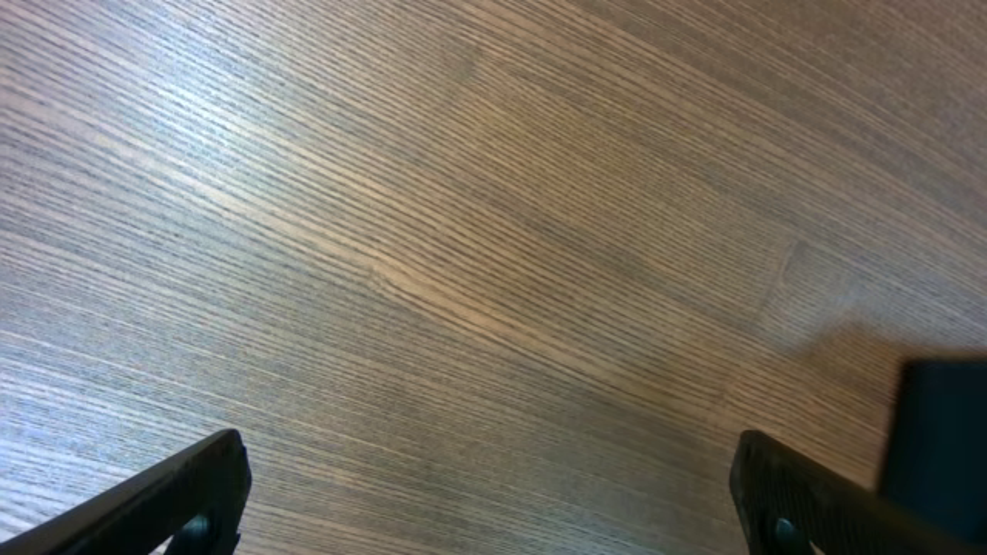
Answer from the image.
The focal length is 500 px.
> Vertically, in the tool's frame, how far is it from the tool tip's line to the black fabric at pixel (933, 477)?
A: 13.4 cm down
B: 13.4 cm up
A: 13.4 cm down
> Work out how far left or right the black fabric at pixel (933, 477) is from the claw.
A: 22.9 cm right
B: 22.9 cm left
A: 22.9 cm right
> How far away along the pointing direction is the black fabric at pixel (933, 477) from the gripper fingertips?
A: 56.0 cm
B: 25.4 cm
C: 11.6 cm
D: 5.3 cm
C: 11.6 cm
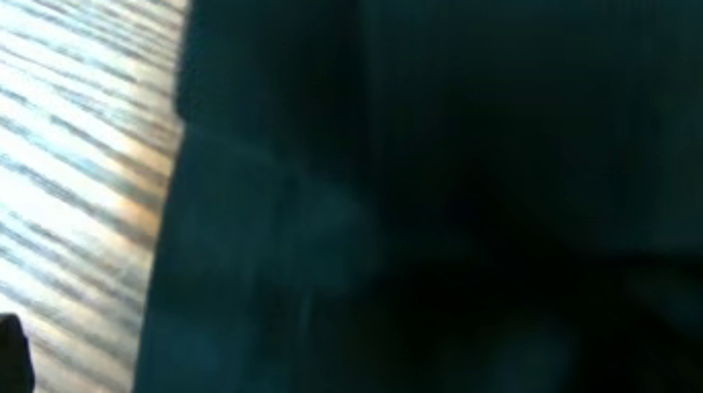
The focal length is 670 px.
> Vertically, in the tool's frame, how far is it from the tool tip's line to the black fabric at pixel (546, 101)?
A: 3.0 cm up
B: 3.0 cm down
A: 3.0 cm up
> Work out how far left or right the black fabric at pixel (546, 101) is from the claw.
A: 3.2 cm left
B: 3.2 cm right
B: 3.2 cm right
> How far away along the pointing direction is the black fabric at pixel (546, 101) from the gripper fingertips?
1.9 cm
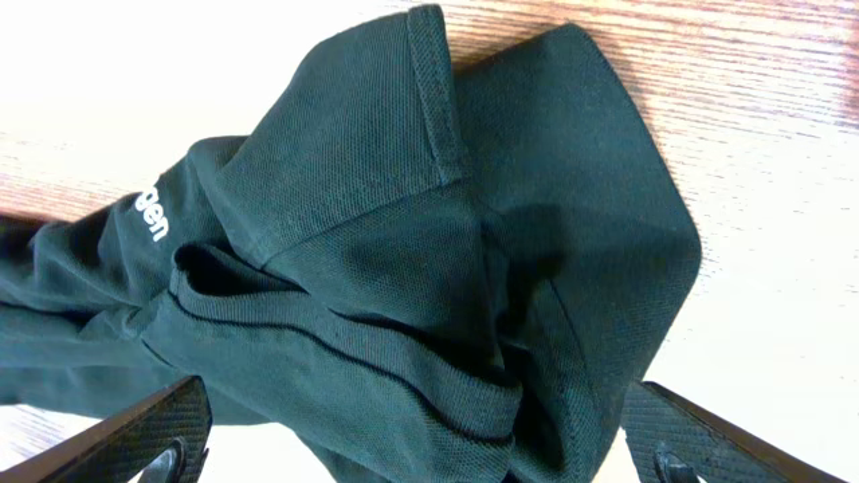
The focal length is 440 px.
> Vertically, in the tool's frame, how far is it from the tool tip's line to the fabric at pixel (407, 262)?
1.0 cm up
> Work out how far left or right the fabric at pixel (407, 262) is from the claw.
0.6 cm left
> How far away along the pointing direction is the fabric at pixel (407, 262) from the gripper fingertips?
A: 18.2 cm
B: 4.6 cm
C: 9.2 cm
B: 4.6 cm
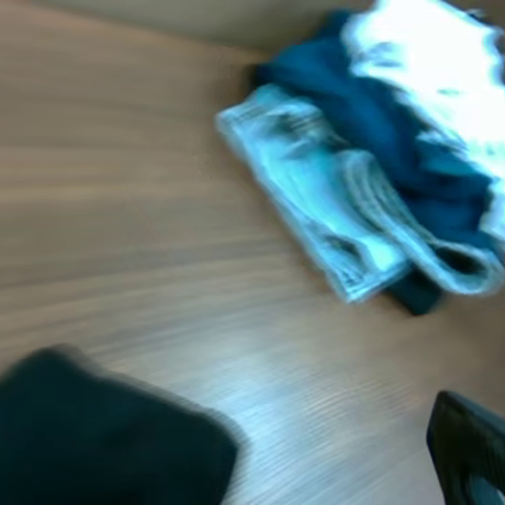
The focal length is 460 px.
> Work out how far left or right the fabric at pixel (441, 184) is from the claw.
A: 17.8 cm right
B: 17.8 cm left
A: 17.8 cm right
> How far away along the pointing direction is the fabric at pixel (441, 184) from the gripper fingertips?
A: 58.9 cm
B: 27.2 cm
B: 27.2 cm
